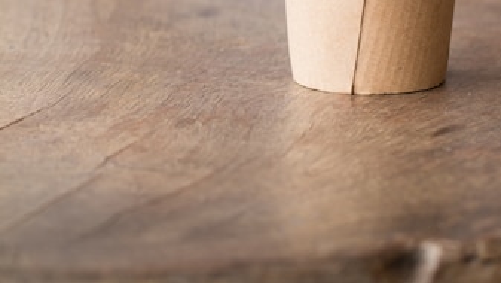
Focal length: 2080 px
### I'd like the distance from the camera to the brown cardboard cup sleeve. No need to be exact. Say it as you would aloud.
Ninety-seven centimetres

